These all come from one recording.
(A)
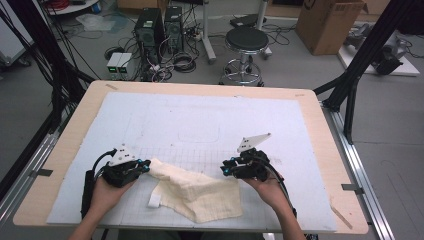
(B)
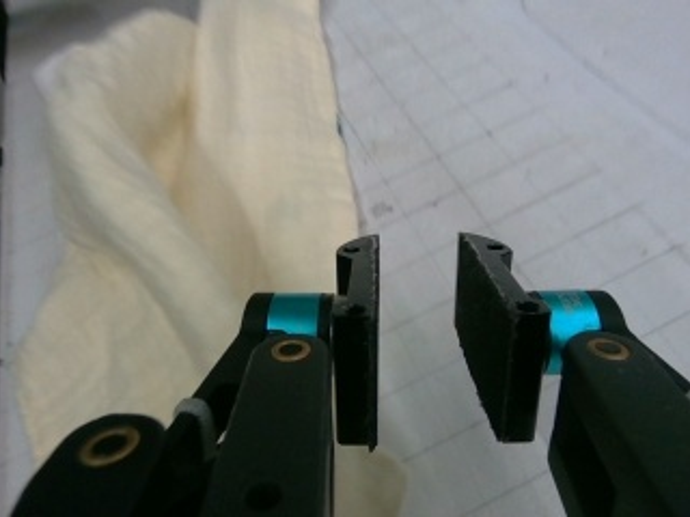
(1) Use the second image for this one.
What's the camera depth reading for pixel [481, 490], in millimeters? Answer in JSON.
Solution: {"estimate_mm": 128}
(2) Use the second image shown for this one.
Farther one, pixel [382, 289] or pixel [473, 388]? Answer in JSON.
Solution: {"estimate": "pixel [382, 289]"}
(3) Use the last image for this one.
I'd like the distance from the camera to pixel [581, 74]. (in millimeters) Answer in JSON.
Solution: {"estimate_mm": 193}
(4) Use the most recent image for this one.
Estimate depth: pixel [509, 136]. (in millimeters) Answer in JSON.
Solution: {"estimate_mm": 186}
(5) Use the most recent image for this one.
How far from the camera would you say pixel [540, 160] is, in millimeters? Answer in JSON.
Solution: {"estimate_mm": 177}
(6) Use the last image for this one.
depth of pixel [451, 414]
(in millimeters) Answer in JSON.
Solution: {"estimate_mm": 139}
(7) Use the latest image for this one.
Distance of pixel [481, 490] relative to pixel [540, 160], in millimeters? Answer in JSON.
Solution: {"estimate_mm": 119}
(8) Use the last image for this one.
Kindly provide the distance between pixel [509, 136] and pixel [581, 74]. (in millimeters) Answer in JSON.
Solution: {"estimate_mm": 46}
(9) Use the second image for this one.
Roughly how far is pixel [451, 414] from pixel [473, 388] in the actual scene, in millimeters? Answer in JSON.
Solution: {"estimate_mm": 10}
